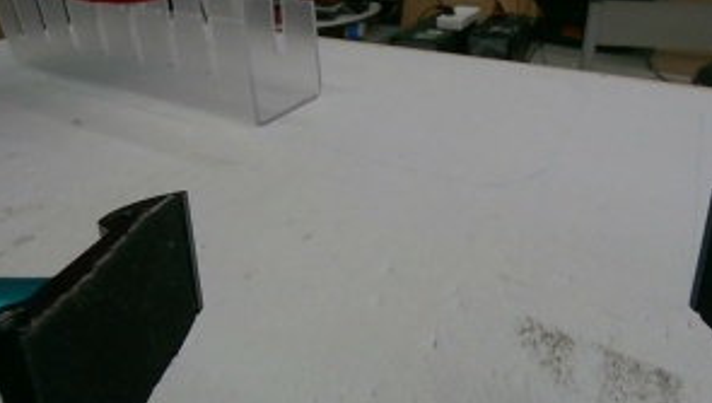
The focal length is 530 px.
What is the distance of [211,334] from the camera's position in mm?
188

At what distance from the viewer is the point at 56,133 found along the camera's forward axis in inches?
13.65

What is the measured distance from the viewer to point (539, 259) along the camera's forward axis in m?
0.212

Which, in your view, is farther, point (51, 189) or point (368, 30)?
point (368, 30)

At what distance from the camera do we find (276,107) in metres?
0.358

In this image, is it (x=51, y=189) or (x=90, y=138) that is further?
(x=90, y=138)

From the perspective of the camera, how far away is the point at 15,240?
0.802 ft

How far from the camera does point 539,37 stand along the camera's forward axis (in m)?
2.712

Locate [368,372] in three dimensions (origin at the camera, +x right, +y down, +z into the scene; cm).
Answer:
(0.4, 5.5, 16.8)

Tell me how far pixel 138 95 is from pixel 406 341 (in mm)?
316

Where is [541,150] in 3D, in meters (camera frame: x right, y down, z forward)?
(0.107, -0.029, 0.295)

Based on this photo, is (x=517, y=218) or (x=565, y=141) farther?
(x=565, y=141)

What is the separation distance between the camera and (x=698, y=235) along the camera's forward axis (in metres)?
0.218

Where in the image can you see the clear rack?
(167, 47)

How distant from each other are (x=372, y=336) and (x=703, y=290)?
0.113 m

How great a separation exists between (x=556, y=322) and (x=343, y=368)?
0.076 metres

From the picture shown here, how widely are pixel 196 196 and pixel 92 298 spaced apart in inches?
8.34

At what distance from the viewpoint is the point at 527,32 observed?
1.883 metres
